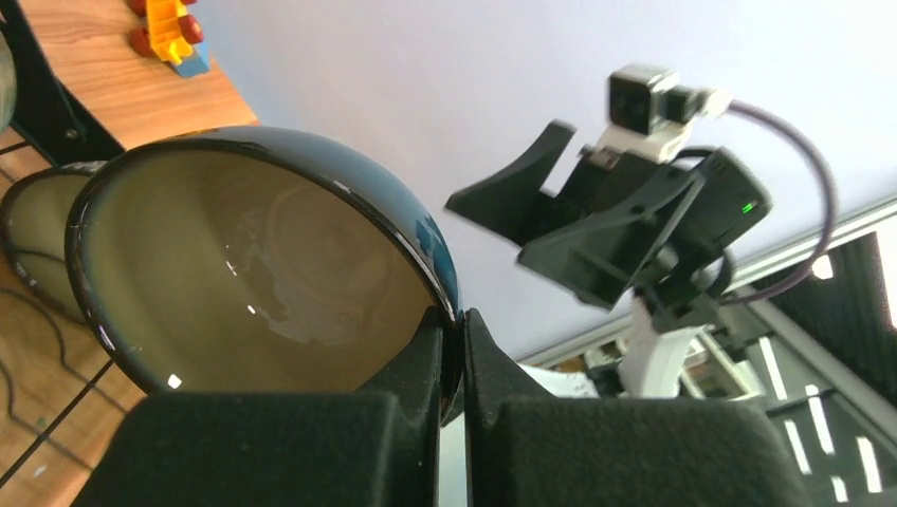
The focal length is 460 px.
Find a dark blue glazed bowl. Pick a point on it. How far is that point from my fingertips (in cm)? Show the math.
Where the fingertips would meet: pixel (454, 315), depth ≈ 14.9 cm
Dark blue glazed bowl: pixel (259, 259), depth ≈ 16.6 cm
Forward = object depth - fingertip depth = 16.6 - 14.9 = 1.7 cm
Right of the fingertips ≈ -7.1 cm
Down from the fingertips ≈ -1.8 cm
Total distance = √(forward² + right² + down²) = √(1.7² + (-7.1)² + (-1.8)²) = 7.5 cm
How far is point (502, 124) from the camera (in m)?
0.687
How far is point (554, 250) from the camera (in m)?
0.262
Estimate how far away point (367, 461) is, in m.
0.032
